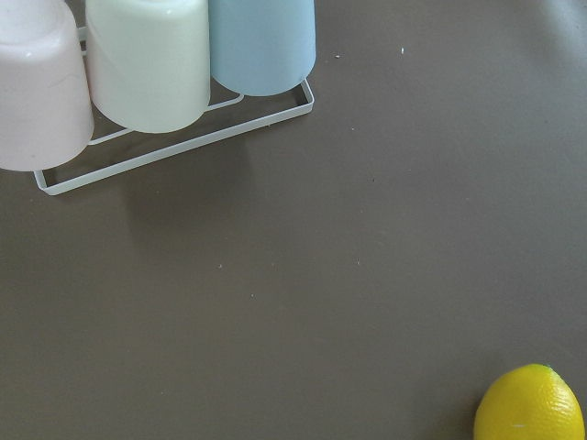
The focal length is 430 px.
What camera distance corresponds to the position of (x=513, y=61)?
41.3 cm

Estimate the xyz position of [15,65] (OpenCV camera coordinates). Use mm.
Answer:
(-130, -73, 198)

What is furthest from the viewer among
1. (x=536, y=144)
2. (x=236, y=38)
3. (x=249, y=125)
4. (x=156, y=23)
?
(x=536, y=144)

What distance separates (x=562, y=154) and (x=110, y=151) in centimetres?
40.1

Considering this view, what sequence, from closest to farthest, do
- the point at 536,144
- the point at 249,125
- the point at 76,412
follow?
the point at 76,412
the point at 249,125
the point at 536,144

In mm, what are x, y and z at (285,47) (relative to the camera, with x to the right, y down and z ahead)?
(-5, -106, 258)

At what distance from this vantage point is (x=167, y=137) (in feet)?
1.171

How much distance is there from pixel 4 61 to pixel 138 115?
0.236ft

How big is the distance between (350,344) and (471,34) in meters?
0.318

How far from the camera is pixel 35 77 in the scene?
8.12 inches

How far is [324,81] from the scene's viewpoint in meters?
0.386

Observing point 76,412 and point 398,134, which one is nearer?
point 76,412

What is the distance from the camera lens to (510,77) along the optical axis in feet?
1.339

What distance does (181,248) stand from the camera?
0.337 meters

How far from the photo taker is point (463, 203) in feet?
1.217

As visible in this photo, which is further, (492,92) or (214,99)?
(492,92)

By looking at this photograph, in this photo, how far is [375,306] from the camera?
342mm

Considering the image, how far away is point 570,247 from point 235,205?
0.292m

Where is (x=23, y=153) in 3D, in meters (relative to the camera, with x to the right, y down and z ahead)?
(-0.151, -0.039, 0.238)

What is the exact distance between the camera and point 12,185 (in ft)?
1.100

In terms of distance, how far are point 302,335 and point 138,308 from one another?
0.413 feet

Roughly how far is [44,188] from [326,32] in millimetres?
278

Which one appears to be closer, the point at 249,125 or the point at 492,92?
the point at 249,125
